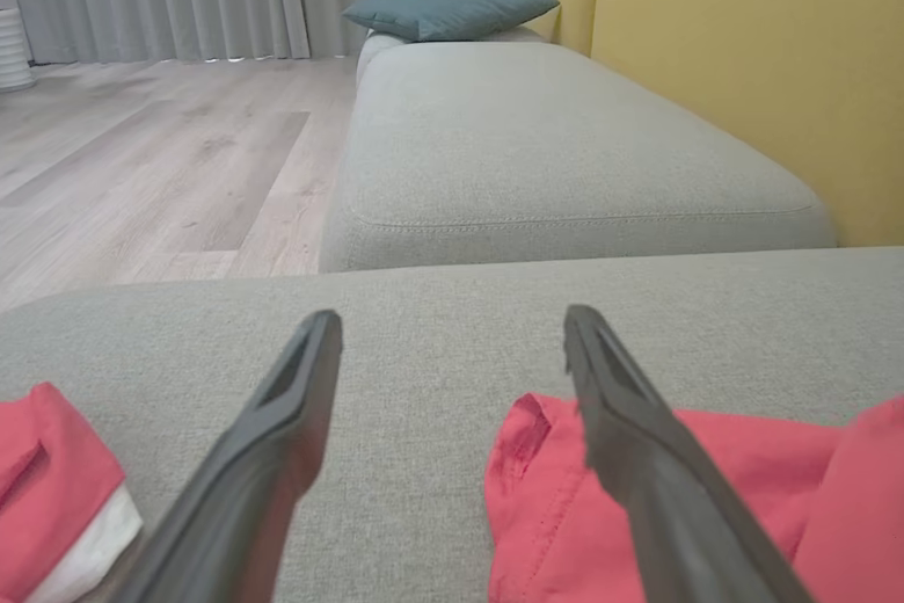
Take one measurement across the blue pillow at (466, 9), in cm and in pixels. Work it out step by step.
Real size ≈ 62.5 cm
Edge pixels: (348, 9), (553, 9)
Size in the image = 553 - 348 = 205 px
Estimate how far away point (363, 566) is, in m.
0.198
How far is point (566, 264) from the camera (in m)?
0.412
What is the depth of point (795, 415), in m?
0.253
